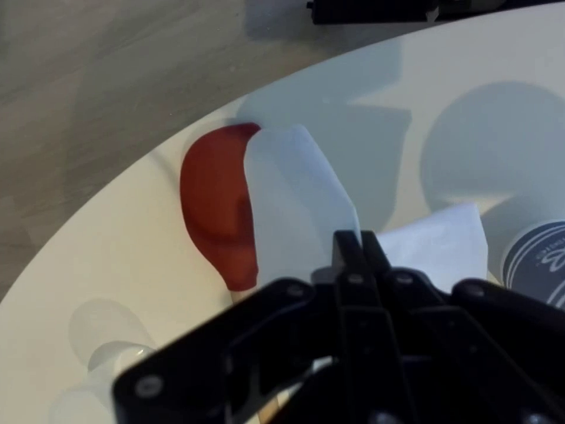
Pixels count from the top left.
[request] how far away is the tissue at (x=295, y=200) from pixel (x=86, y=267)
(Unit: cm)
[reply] About 20.9 centimeters.
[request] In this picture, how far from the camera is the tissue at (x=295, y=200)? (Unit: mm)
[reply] About 201 millimeters.
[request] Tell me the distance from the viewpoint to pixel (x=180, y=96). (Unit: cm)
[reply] About 106.3 centimeters.
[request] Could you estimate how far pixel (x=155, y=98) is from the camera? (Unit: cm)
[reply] About 107.5 centimeters.
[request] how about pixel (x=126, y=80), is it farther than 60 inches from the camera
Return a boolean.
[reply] False
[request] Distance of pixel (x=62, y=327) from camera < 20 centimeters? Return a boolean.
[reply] False
